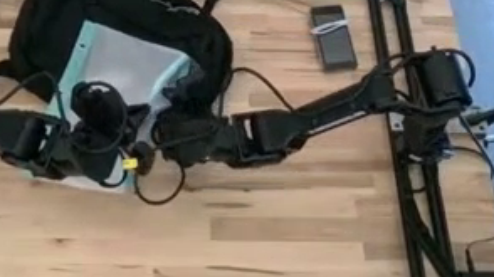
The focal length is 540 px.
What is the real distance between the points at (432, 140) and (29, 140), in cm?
64.8
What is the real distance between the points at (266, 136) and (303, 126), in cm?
6.1
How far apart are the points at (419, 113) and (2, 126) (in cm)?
55.6
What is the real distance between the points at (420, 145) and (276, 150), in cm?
28.9
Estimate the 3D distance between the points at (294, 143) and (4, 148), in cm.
41.4
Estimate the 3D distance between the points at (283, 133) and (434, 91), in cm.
21.1
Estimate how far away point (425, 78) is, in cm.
70.3
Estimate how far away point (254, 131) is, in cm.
82.0
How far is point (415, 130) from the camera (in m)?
0.913
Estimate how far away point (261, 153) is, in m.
0.803
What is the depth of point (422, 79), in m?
0.708
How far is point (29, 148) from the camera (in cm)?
75.0
